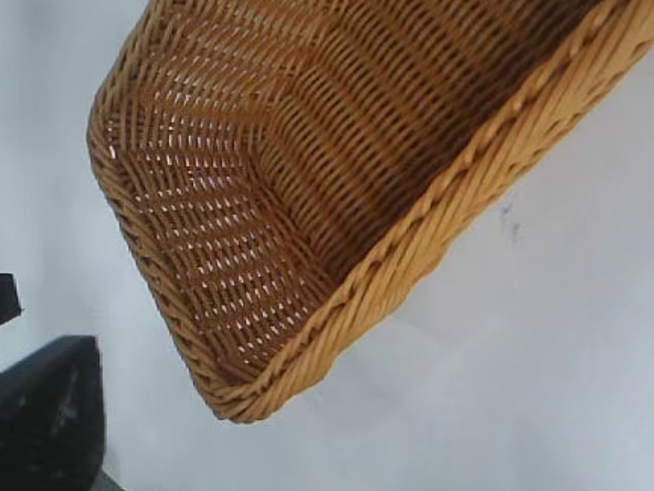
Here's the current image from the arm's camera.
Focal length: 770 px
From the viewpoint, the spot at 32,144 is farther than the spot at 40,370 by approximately 0.501 metres.
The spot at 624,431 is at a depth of 0.290 metres.
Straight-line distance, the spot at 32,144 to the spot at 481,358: 0.419 metres.
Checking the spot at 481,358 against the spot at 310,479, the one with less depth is the spot at 481,358.
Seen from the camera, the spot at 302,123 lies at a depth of 0.405 metres.
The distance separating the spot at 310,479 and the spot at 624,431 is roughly 0.177 metres.
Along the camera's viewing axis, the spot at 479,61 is 0.332 metres out.
